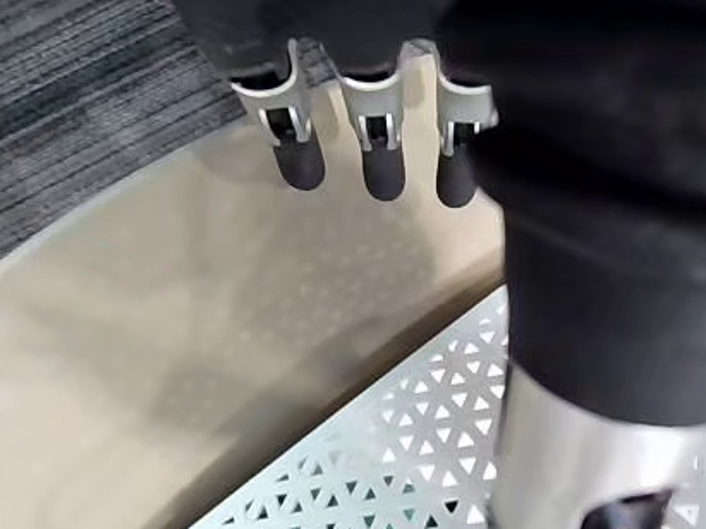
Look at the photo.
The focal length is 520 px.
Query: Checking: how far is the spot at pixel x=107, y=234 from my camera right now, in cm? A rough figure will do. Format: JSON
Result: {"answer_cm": 15}
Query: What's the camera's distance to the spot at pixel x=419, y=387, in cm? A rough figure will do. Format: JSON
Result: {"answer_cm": 20}
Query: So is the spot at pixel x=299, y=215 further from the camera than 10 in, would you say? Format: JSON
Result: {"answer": false}
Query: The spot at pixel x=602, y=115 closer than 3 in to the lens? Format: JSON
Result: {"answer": true}
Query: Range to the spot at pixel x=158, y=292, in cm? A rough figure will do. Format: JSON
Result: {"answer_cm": 16}
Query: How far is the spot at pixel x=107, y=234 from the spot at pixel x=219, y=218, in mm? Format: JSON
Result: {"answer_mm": 29}
